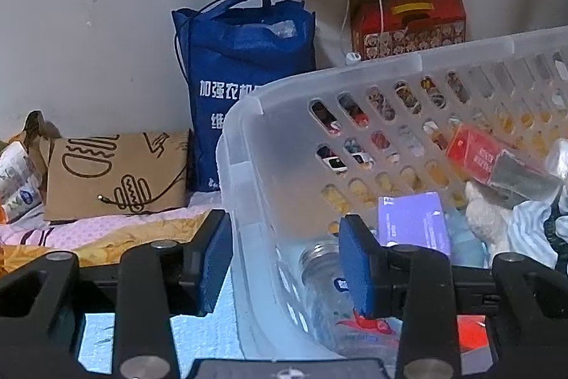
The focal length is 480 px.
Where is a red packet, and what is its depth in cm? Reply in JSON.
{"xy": [478, 154], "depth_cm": 25.7}
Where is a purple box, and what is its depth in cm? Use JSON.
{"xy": [414, 218], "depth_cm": 25.7}
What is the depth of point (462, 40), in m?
1.043
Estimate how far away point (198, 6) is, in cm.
92.5
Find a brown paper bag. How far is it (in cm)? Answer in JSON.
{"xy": [118, 176], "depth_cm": 92.6}
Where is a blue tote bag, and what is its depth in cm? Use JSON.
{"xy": [240, 73], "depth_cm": 85.3}
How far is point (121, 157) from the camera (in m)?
0.951
